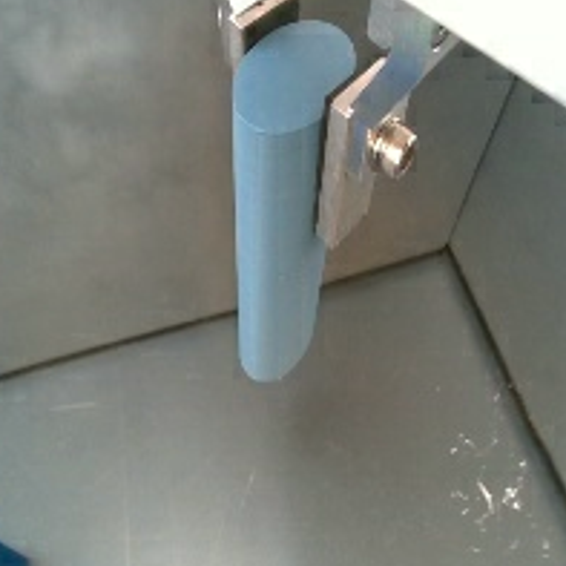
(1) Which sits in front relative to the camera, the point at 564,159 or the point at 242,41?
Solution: the point at 242,41
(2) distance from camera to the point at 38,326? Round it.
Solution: 30 cm
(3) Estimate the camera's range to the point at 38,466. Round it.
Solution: 28 cm
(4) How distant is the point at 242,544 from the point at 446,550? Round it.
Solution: 11 cm
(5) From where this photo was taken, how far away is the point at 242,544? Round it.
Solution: 26 cm
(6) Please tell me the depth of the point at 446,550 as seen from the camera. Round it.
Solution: 26 cm
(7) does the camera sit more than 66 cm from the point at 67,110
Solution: no
